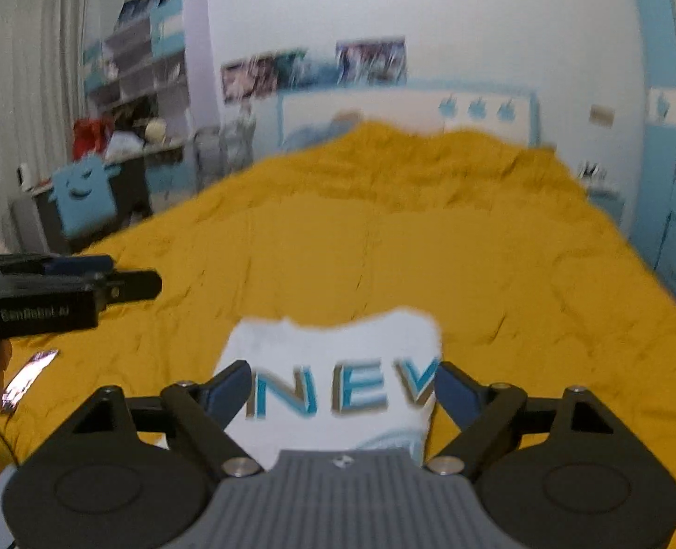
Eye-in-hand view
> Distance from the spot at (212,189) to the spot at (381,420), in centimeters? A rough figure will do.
About 116 cm.
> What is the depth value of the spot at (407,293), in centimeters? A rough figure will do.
The spot at (407,293) sits about 57 cm away.
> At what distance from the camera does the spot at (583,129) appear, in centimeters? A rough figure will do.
146 cm from the camera.
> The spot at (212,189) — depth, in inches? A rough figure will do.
49 in.
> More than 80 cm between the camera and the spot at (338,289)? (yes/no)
no
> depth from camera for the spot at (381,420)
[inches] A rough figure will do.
It's 12 in away.
